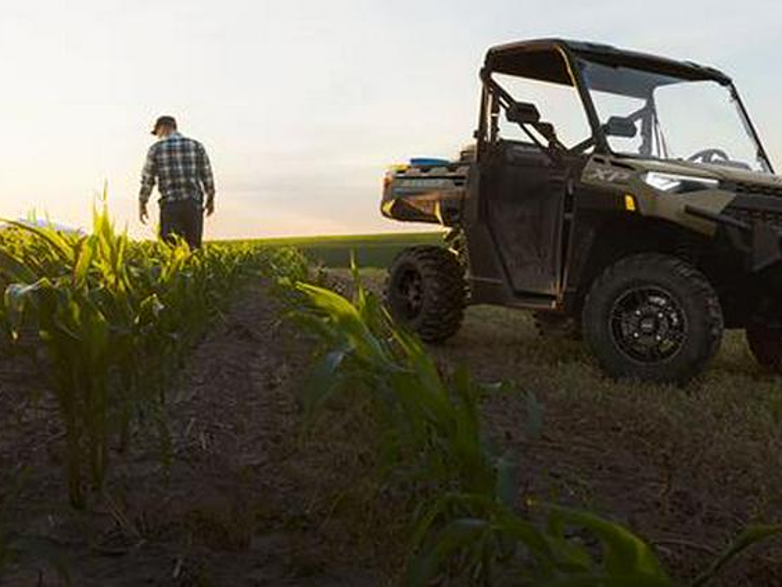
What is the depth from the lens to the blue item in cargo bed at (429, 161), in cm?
790.8
